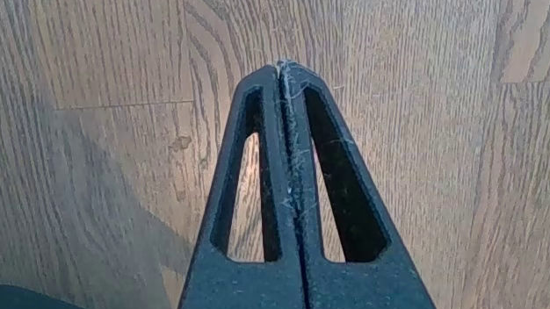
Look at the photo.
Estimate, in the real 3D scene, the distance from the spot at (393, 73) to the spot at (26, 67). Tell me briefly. 303 millimetres
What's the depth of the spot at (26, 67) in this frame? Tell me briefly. 452 millimetres, roughly.
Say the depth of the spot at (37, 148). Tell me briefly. I'd estimate 488 millimetres.
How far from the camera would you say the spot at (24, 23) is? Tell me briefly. I'd say 434 millimetres.
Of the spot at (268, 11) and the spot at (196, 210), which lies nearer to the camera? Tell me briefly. The spot at (268, 11), I think.
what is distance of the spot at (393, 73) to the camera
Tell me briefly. Depth: 468 millimetres.
